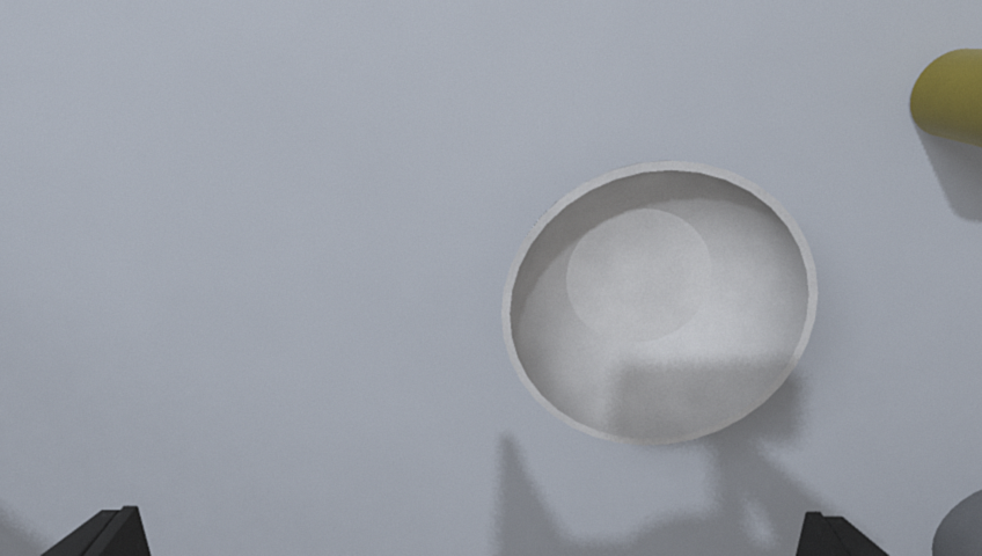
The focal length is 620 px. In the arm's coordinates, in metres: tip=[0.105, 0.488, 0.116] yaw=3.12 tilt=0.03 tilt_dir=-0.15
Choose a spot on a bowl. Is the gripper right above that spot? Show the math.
Bowl: at (659, 302)
Spot straight below the gripper: (502, 212)
Gap right in the picture: about 0.066 m
Gap up in the picture: about -0.037 m
Picture right, in the arm's axes = (cos(yaw), sin(yaw)) = (cos(3.12), sin(3.12)) = (-1.000, 0.022)
Picture up, in the arm's axes = (-sin(yaw), cos(yaw)) = (-0.022, -1.000)
Move = gap right * picture right + gap up * picture up = 0.066 * (-1.000, 0.022) + (-0.037) * (-0.022, -1.000) = (-0.065, 0.038) m
Target = tip + move = (0.105, 0.488) + (-0.065, 0.038) = (0.040, 0.526) m
Length of the move = sqrt((-0.065)^2 + 0.038^2) = 0.075 m
Lined up (within 0.02 m)? 0.075 >= 0.02, so no
